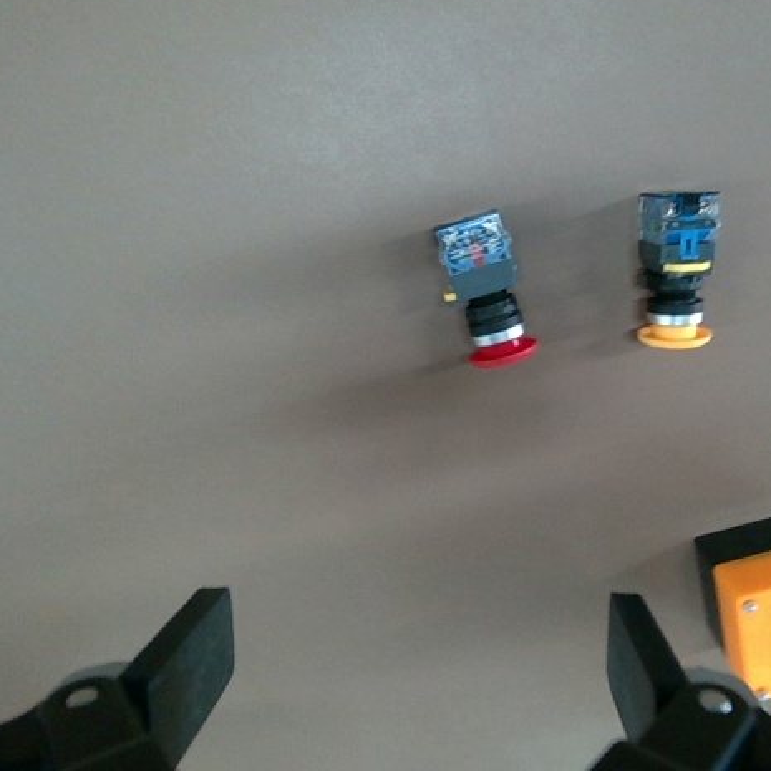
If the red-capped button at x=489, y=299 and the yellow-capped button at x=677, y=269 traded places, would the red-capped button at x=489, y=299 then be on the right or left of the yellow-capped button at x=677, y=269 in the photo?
Right.

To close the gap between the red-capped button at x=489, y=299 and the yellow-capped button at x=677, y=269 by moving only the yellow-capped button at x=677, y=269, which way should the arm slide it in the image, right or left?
Left.

